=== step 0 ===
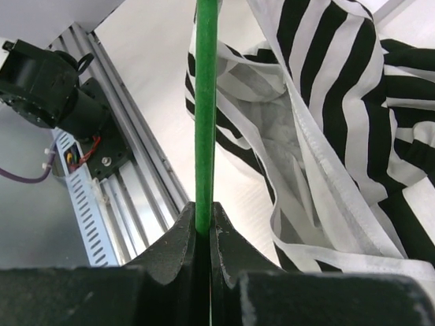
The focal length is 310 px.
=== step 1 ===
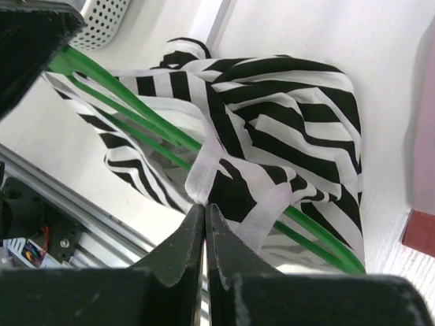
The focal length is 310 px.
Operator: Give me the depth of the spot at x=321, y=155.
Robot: Roughly 30.4 cm from the viewpoint.
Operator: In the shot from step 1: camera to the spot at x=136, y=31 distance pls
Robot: Somewhere near 47.5 cm.
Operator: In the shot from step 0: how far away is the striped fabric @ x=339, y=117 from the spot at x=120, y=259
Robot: They're about 29.1 cm apart.
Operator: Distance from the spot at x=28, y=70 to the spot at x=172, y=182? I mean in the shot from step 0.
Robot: Looks like 21.3 cm.
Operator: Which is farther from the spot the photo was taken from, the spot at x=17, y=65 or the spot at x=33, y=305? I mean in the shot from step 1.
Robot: The spot at x=17, y=65 is farther.
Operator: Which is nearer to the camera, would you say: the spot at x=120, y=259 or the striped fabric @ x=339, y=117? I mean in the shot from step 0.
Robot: The striped fabric @ x=339, y=117 sits closer.
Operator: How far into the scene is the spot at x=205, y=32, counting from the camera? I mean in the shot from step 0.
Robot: I'd say 9.3 cm.
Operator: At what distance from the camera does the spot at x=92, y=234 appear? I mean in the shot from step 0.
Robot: Roughly 40.4 cm.
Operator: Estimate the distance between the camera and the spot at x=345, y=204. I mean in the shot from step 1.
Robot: Roughly 30.1 cm.
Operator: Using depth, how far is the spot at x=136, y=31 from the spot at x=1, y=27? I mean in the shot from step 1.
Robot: Straight line: 33.9 cm.
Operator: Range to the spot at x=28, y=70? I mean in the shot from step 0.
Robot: Estimated at 35.5 cm.
